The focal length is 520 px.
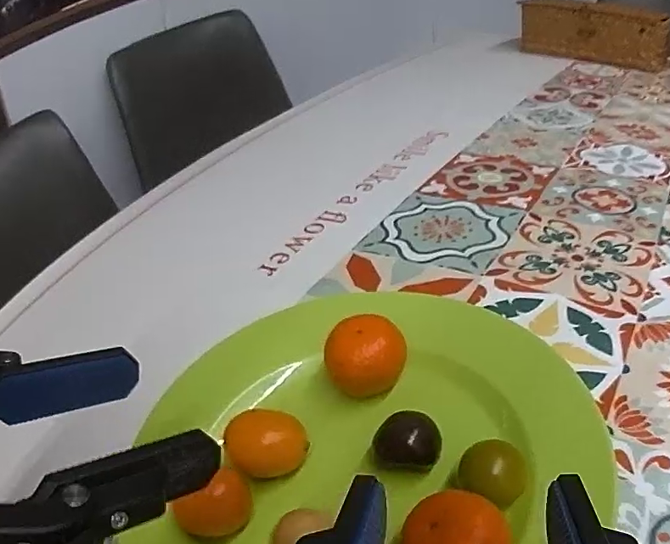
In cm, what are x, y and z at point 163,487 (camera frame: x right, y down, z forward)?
(-4.6, 5.2, 12.0)

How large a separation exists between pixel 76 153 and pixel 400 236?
67.2 centimetres

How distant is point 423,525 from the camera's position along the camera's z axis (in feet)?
0.523

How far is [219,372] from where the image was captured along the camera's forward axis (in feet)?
0.887

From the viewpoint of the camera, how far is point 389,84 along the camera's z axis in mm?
734

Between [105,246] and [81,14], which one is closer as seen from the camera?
[105,246]

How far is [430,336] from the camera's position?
26.4 centimetres

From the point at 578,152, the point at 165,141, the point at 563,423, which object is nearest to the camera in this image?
the point at 563,423

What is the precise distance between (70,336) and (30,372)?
0.250m

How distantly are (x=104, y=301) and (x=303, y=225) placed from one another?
0.572 ft

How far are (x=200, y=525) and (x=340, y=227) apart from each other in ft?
0.847

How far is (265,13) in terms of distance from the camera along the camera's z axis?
1208 mm

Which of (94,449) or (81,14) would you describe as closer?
(94,449)

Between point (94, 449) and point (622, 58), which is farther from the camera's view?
point (622, 58)

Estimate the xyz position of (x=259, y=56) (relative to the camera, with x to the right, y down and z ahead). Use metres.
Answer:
(-0.191, -0.484, 1.110)

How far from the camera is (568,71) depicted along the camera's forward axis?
713 millimetres

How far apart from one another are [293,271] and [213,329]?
0.071 m

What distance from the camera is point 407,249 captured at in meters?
0.362

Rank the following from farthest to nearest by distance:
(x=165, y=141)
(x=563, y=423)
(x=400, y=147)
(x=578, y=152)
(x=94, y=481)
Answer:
(x=165, y=141) → (x=400, y=147) → (x=578, y=152) → (x=563, y=423) → (x=94, y=481)

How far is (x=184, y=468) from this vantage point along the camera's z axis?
0.130 meters

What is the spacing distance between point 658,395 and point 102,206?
84.1 cm

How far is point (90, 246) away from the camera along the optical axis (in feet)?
1.582

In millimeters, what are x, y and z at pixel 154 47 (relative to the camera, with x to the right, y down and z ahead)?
(-386, -456, 959)
